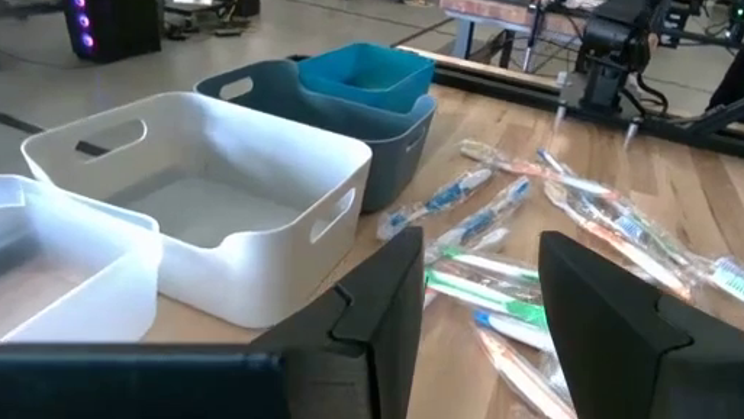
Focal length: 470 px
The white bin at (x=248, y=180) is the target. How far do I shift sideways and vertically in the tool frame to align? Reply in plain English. The gripper should go 181 millimeters left and 90 millimeters down.
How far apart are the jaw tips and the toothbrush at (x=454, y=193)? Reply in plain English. About 362 millimeters from the toothbrush at (x=454, y=193).
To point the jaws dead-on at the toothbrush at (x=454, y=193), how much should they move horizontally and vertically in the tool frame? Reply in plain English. Move 4 millimeters right and 121 millimeters down.
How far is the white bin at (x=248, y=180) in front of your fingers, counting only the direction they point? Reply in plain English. 295 millimeters more.
